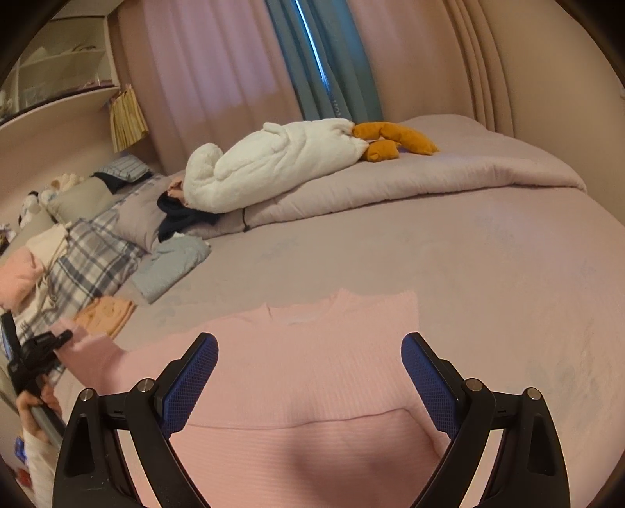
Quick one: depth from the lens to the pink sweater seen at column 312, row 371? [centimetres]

It's 25.7 centimetres away.

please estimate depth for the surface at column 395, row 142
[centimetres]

Its depth is about 63.6 centimetres.

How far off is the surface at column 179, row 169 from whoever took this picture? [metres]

Its depth is about 1.302 metres.

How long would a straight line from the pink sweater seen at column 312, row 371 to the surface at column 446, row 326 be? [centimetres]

16.8 centimetres or so.

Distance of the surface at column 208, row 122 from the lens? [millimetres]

I'd say 1140 millimetres.

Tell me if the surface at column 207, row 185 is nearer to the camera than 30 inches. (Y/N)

Y

